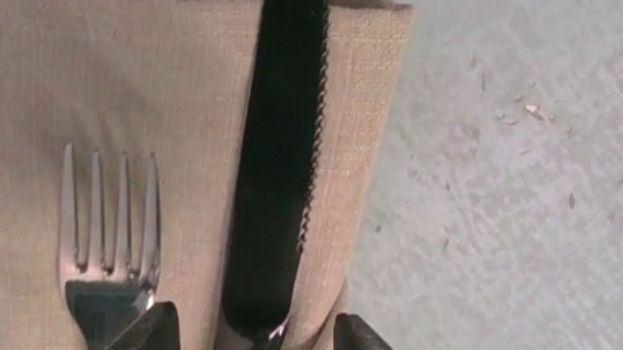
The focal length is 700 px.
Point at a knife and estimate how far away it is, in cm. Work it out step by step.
Position in the image: (277, 166)
Edges: (241, 154), (316, 165)
Apparent size = √((316 − 241)² + (165 − 154)²) = 76 px
Real size ≈ 1.8 cm
Depth = focal length × real size ÷ apparent size = 700 × 1.8 ÷ 76 = 16.6 cm
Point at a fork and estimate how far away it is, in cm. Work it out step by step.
Position in the image: (109, 288)
Edges: (59, 250), (158, 250)
Apparent size = 158 − 59 = 99 px
Real size ≈ 2.6 cm
Depth = focal length × real size ÷ apparent size = 700 × 2.6 ÷ 99 = 18.4 cm
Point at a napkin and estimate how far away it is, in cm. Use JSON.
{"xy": [109, 41], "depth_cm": 14.4}
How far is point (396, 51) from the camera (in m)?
0.162
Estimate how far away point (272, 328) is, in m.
0.189
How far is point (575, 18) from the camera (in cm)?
16.9
